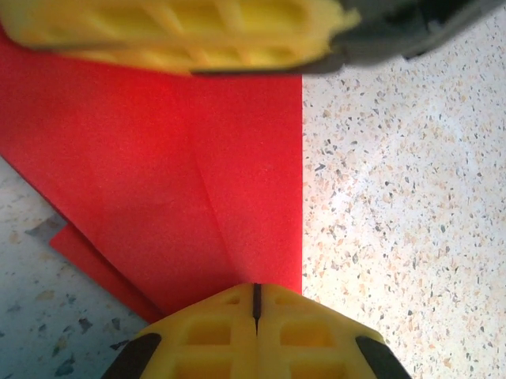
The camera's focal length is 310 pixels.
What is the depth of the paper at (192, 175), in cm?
9.0
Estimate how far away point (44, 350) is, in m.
0.07
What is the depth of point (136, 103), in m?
0.09
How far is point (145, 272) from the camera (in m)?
0.08
